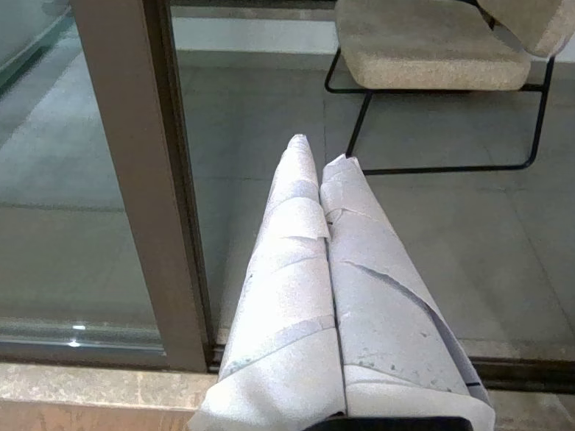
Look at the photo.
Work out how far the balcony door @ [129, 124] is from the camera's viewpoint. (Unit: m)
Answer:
The balcony door @ [129, 124] is at a depth of 0.64 metres.
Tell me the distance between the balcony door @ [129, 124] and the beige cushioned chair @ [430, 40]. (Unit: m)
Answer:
From the balcony door @ [129, 124] to the beige cushioned chair @ [430, 40] it is 1.17 metres.
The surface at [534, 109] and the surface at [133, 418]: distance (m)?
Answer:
Measured in 3D, the distance from the surface at [534, 109] to the surface at [133, 418] is 1.79 metres.
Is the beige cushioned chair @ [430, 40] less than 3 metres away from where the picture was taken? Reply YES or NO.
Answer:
YES
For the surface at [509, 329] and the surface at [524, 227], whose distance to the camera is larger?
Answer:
Between the surface at [509, 329] and the surface at [524, 227], the greater distance from the camera belongs to the surface at [524, 227].
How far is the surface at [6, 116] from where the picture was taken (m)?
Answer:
The range from the camera to the surface at [6, 116] is 0.67 metres.
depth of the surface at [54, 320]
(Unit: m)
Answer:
The surface at [54, 320] has a depth from the camera of 1.01 metres.
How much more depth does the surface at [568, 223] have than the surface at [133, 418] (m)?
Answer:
The depth of the surface at [568, 223] exceeds that of the surface at [133, 418] by 0.50 metres.
